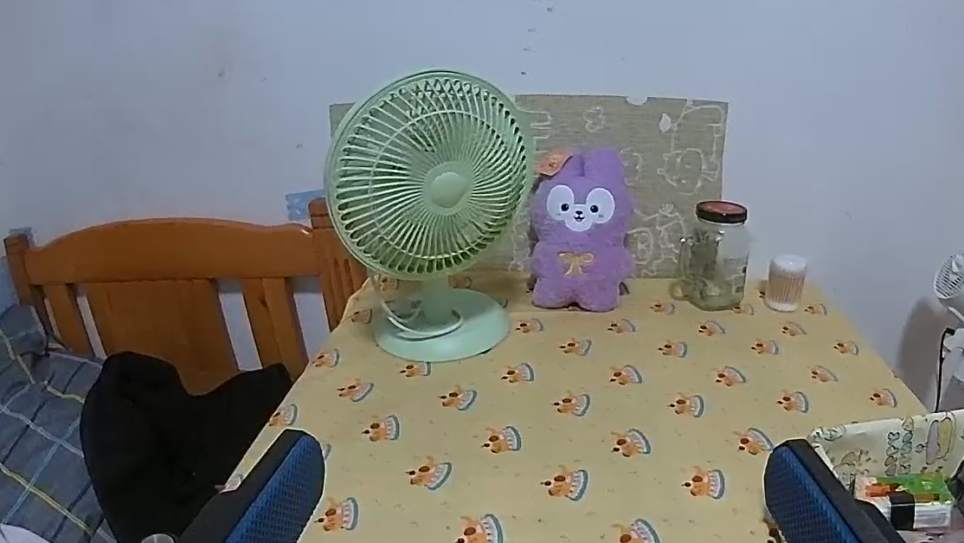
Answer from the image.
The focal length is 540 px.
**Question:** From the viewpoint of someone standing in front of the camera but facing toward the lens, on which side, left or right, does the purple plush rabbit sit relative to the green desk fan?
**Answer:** Left

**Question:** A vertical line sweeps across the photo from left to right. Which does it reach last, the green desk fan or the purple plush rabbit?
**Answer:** The purple plush rabbit

